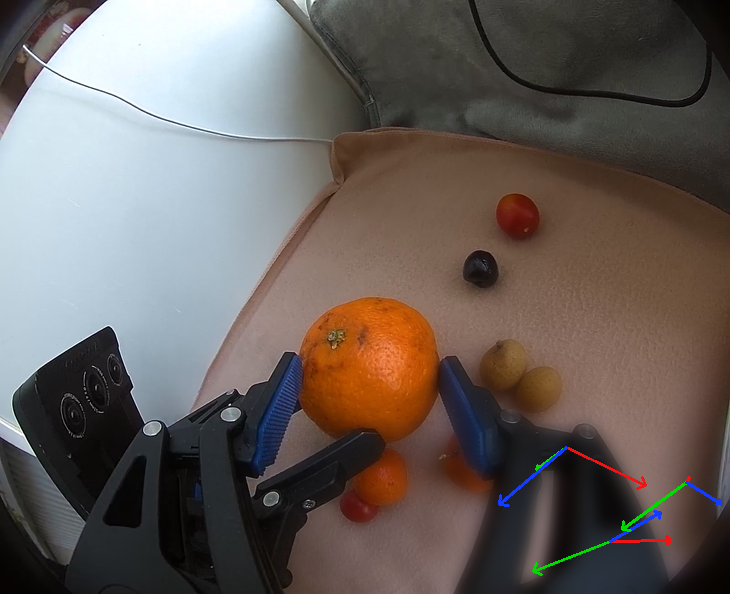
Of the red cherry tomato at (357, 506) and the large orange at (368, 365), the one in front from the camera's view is the large orange.
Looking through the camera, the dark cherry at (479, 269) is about 17.0 cm away.
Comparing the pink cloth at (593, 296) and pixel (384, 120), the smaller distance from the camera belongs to the pink cloth at (593, 296).
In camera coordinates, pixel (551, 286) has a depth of 15.3 cm.
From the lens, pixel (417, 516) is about 13.0 cm away.
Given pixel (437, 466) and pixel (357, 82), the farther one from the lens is pixel (357, 82).
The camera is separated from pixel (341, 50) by 21.6 cm.
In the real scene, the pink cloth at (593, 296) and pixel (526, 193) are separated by 9.7 cm, point to point.
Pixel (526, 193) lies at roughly 18.7 cm from the camera.
